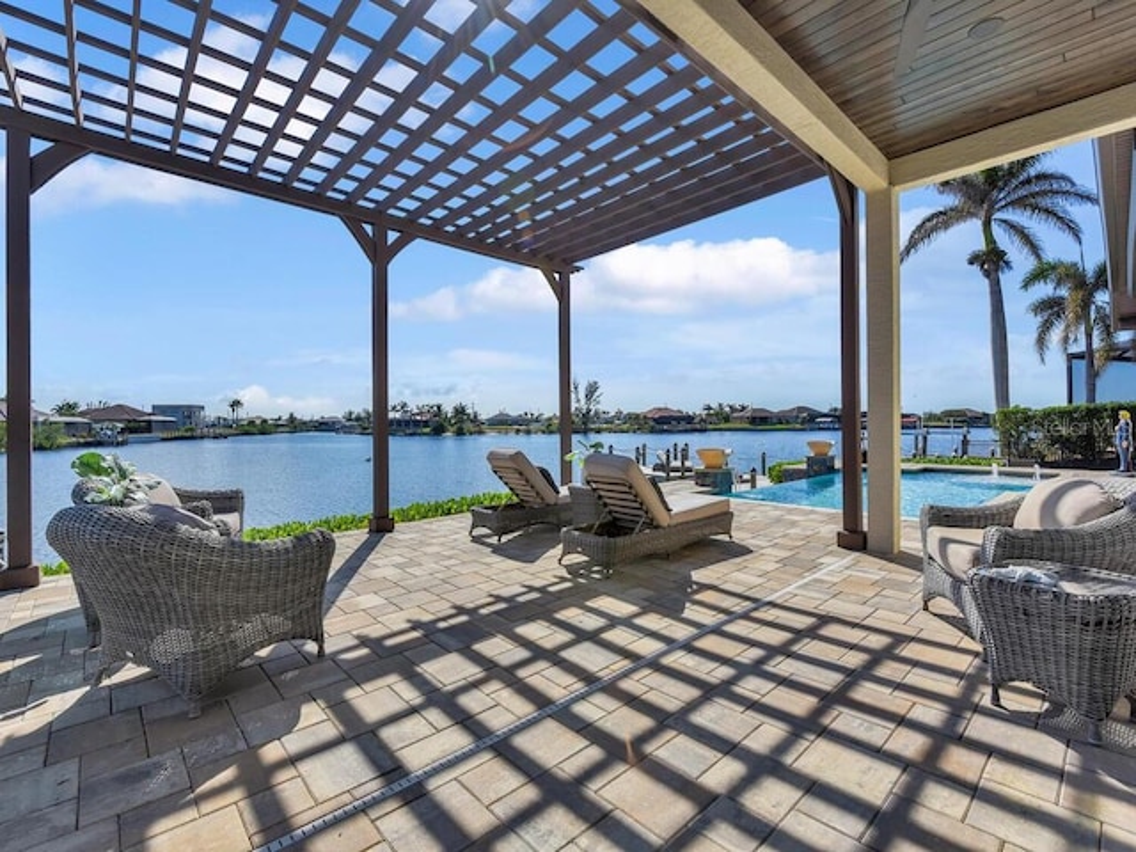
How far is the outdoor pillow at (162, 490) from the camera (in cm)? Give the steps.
Edges: (147, 498), (179, 498)
Actual size ≈ 21.1 cm
Apparent size = 179 - 147 = 32 px
Focal length ≈ 540 px
Depth = focal length * actual size / apparent size = 540 * 21.1 / 32 = 356.1 cm
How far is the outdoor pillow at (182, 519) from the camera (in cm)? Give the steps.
Edges: (134, 509), (217, 527)
Actual size ≈ 39.5 cm
Apparent size = sqrt((217 - 134)^2 + (527 - 509)^2) = 85 px
Depth = focal length * actual size / apparent size = 540 * 39.5 / 85 = 250.9 cm
